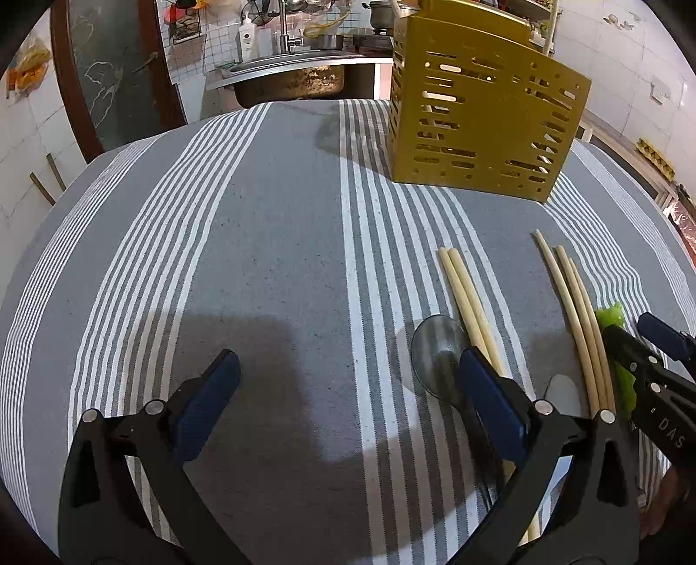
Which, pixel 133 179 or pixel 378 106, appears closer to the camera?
pixel 133 179

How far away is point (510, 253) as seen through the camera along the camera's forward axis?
0.150 meters

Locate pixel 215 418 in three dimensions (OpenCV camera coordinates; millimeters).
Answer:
(-50, 53, 82)

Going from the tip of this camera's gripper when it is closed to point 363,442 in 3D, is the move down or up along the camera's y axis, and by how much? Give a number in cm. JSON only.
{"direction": "down", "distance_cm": 3.1}

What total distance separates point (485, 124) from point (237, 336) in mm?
204

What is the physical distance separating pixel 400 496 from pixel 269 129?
322mm

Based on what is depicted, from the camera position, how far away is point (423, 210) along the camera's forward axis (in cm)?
17.3

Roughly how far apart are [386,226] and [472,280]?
0.061 m

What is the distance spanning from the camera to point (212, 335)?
0.119 m

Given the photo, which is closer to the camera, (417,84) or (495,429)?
(495,429)

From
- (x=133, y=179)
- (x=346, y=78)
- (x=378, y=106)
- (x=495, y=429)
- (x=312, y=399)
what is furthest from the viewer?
(x=346, y=78)

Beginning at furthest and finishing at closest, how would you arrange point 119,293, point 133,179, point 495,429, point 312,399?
point 133,179 > point 119,293 > point 312,399 > point 495,429

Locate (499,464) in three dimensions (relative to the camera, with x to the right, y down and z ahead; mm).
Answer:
(65, 81, 80)

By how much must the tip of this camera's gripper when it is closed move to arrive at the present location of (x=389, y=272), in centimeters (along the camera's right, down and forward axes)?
(2.2, -3.7, 1.1)

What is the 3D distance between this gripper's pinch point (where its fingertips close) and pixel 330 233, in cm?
6.8

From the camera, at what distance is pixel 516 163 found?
0.168 meters

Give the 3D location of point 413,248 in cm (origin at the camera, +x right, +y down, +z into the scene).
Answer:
(3.8, -1.6, 15.2)

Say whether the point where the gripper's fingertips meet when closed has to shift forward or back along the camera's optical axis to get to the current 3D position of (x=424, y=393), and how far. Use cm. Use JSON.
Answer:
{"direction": "back", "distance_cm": 2.7}

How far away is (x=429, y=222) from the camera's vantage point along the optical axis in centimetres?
16.5

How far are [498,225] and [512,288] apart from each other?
0.176ft

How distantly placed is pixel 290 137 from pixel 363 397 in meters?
0.241

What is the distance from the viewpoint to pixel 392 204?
0.175 metres

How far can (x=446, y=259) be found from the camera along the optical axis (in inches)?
5.65

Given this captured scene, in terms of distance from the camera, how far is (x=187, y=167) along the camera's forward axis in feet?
0.705

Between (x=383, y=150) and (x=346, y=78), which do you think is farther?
(x=346, y=78)

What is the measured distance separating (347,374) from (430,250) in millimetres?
85

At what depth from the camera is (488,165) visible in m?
0.174
